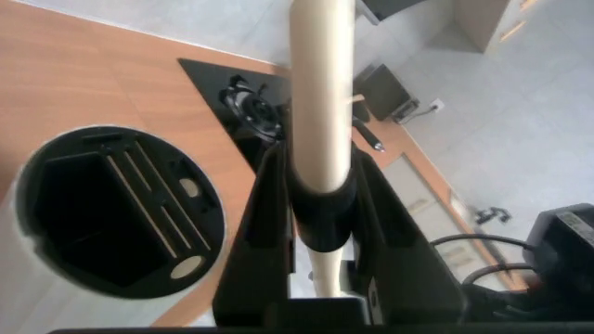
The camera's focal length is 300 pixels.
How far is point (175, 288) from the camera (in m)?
0.18
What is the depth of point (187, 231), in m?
0.22
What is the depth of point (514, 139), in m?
1.55
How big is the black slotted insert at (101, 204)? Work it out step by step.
Real span ≈ 12.7 cm
Opposite edges: (23, 171), (219, 255)
Span in the image = √((219 − 23)² + (255 − 171)²) = 213 px
